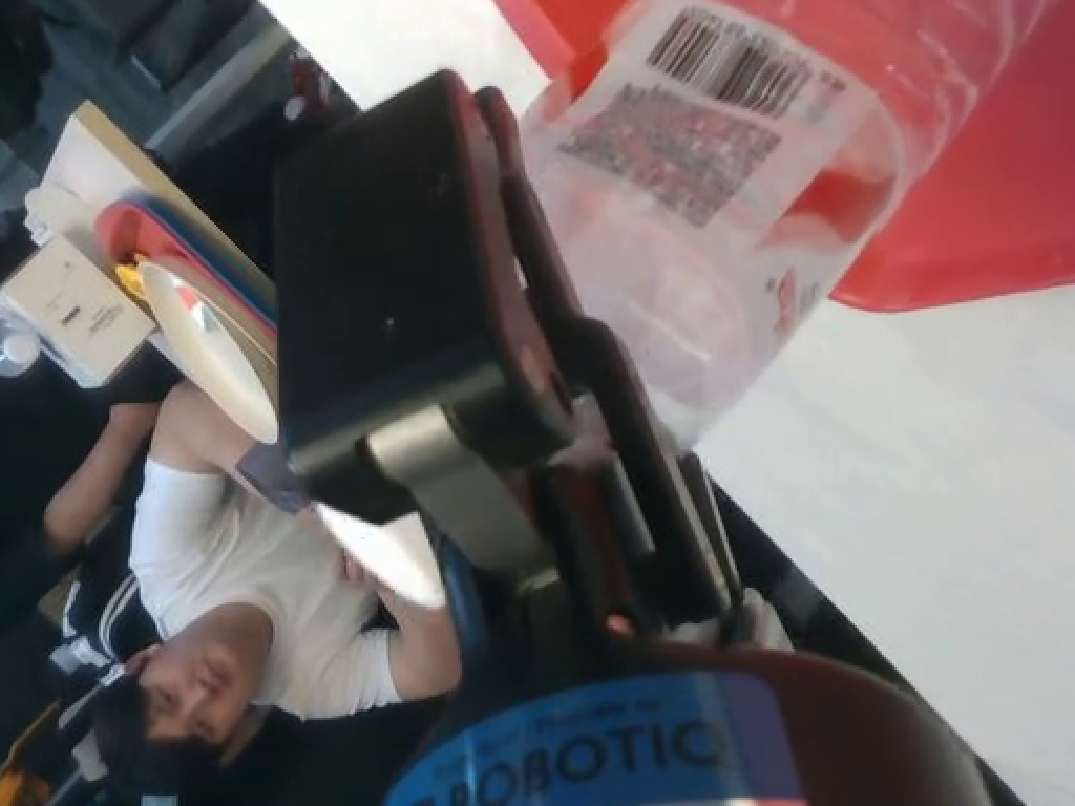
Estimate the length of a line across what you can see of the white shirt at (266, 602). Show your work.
True size ≈ 43.8 cm
Opposite edges: (133, 533), (388, 666)
Size in the image = √((388 - 133)² + (666 - 533)²) = 288 px
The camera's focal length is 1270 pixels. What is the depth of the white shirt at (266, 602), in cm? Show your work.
Depth = focal length × true size / size in the image = 1270 × 43.8 / 288 = 193.1 cm
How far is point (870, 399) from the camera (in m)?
0.533
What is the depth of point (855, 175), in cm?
23.1
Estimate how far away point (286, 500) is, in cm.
138.9
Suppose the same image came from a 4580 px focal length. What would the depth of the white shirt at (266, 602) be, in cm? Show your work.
Depth = focal length × true size / size in the image = 4580 × 43.8 / 288 = 696.5 cm
